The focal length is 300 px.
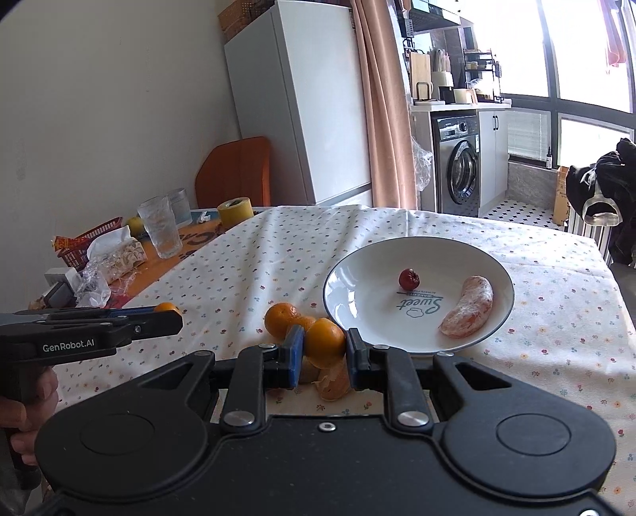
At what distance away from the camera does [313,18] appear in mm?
878

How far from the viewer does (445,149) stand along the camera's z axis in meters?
1.597

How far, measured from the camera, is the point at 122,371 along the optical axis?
11.55 inches

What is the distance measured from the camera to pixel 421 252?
381mm

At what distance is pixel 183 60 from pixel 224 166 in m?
0.626

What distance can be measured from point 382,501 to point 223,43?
1.721 meters

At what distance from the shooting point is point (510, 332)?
0.262 m

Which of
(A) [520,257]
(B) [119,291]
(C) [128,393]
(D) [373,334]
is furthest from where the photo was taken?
(B) [119,291]

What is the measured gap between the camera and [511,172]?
229.6 cm

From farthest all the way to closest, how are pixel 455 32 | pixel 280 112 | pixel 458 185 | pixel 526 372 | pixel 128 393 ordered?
pixel 455 32, pixel 458 185, pixel 280 112, pixel 526 372, pixel 128 393

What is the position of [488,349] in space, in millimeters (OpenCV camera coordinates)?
(159, 86, 250)

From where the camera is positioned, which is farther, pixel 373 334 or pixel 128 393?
pixel 373 334

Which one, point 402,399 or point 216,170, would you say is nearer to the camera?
point 402,399

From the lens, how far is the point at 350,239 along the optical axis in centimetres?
48.6

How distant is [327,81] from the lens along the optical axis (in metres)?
1.029

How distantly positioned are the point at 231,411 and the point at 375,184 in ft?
4.440

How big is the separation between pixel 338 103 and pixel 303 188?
0.389 m

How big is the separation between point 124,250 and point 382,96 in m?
1.152

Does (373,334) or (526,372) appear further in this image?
(373,334)

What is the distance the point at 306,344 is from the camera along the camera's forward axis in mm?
123

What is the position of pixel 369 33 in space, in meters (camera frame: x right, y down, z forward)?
(0.193, -1.014, 1.016)

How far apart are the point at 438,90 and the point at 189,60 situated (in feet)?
5.453

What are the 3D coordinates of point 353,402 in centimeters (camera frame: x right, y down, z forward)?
(2.4, 12.2, 23.5)
